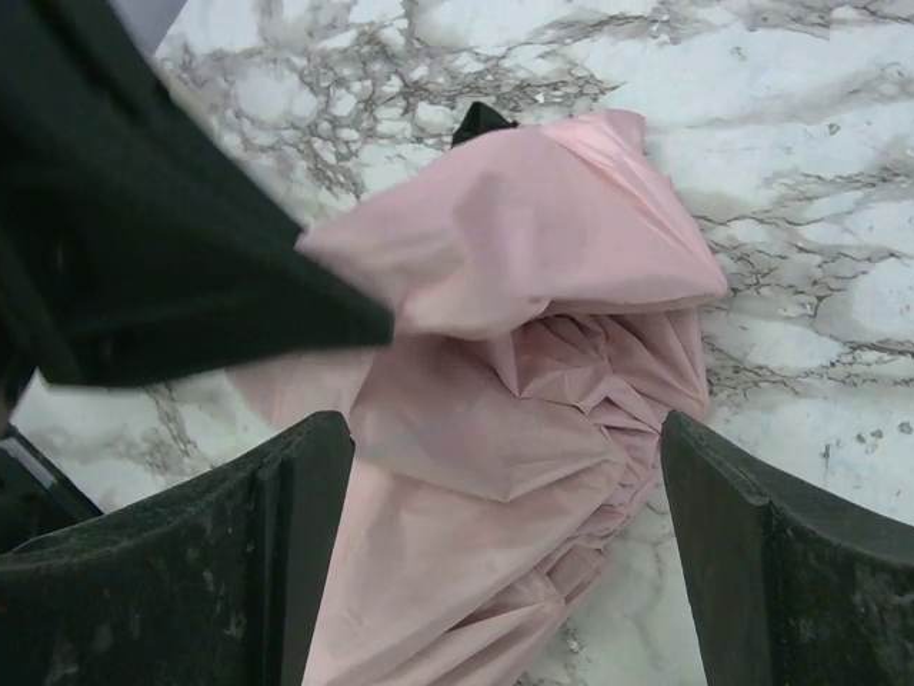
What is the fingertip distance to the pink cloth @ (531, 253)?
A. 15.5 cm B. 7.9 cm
B
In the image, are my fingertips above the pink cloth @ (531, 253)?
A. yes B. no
B
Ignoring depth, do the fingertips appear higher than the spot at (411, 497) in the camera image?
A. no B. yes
B
